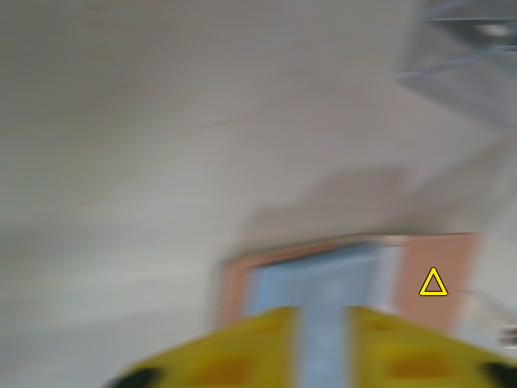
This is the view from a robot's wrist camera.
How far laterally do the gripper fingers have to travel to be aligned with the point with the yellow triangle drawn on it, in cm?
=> Right by 6.7 cm
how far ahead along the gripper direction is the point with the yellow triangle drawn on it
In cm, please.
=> 11.0 cm
